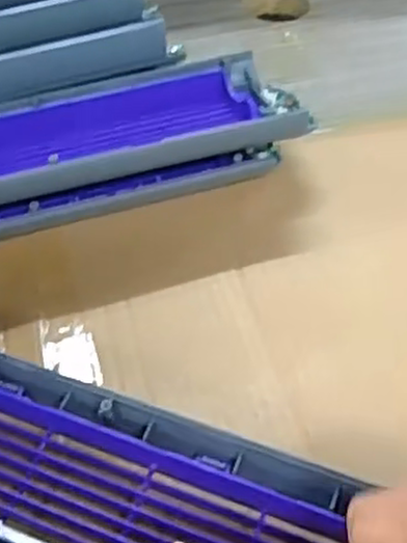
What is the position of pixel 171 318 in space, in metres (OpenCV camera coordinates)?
(-0.017, 0.024, 0.392)

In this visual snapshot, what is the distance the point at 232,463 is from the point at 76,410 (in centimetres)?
7.2

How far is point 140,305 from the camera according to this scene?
15.61 inches

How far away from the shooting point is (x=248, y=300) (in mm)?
396

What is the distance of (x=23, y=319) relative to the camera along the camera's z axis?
1.272 ft

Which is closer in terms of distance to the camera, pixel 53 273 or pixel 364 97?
pixel 53 273

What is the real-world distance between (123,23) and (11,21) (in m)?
0.07

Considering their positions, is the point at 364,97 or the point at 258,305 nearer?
the point at 258,305

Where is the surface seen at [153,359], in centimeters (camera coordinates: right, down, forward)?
(-2.5, 4.4, 37.4)

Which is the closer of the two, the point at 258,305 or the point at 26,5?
the point at 258,305

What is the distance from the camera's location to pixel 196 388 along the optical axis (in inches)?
14.27

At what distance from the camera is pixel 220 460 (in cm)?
31.0

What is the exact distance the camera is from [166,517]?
311 millimetres

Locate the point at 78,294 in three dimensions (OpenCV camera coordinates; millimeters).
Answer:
(-68, 12, 402)

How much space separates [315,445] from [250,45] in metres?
0.34

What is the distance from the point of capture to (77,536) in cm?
30.5

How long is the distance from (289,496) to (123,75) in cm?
27.3

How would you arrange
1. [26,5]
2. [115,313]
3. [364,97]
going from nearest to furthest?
[115,313], [26,5], [364,97]

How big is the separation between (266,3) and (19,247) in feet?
1.04

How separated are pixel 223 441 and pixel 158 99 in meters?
0.22

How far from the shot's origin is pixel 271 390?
35.9 centimetres

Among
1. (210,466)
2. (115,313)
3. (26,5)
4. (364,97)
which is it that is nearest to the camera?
(210,466)

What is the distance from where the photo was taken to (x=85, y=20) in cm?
44.6
